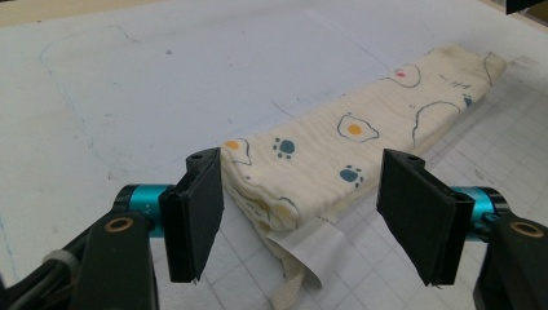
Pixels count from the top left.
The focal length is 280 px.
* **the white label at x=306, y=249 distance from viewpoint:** 14.8 cm.
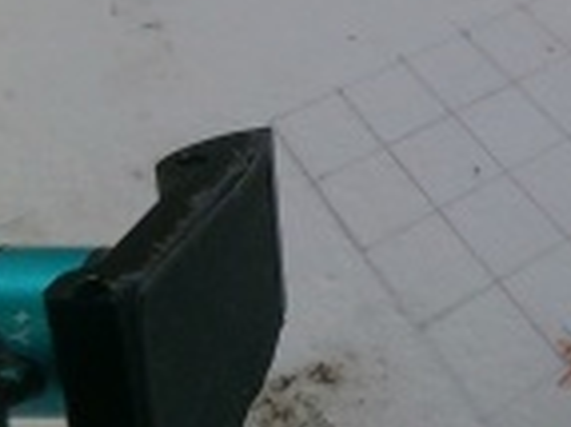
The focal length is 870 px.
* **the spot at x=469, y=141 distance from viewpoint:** 20.9 cm.
